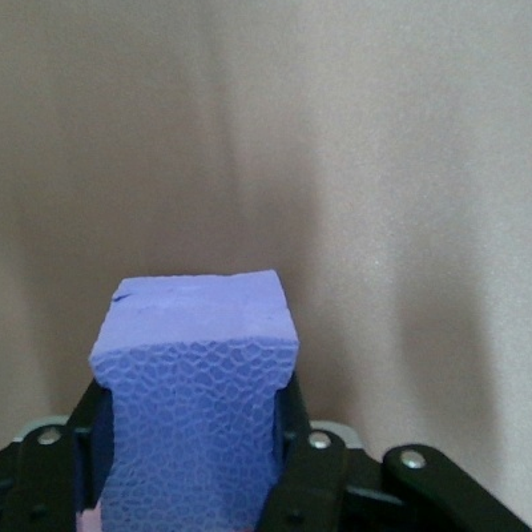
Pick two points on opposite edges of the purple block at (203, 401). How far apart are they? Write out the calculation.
True span ≈ 4.4 cm
Endpoints: (112, 401), (277, 401)
Span in the image = 277 − 112 = 165 px
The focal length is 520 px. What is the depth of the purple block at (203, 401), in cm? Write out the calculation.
Depth = focal length × true span / span in the image = 520 × 4.4 / 165 = 13.9 cm
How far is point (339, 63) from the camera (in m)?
0.177
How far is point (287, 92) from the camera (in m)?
0.181
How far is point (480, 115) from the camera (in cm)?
17.5
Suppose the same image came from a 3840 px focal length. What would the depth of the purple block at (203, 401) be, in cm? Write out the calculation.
Depth = focal length × true span / span in the image = 3840 × 4.4 / 165 = 102.4 cm
